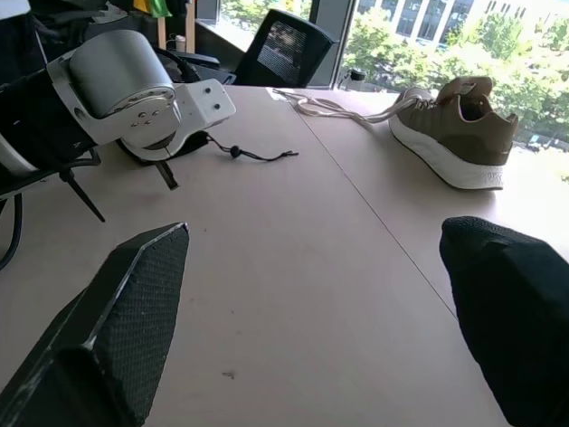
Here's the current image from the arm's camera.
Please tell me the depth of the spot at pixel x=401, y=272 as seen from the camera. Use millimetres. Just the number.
340
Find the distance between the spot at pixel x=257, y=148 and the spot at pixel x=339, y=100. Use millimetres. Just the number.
289
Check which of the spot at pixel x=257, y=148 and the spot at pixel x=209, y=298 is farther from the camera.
spot at pixel x=257, y=148
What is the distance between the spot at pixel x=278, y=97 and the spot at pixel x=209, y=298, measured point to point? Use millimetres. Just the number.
502
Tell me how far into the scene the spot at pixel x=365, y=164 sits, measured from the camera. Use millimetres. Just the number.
505
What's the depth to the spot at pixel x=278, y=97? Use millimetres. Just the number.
686
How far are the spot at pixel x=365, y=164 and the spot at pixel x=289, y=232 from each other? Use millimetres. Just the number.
200
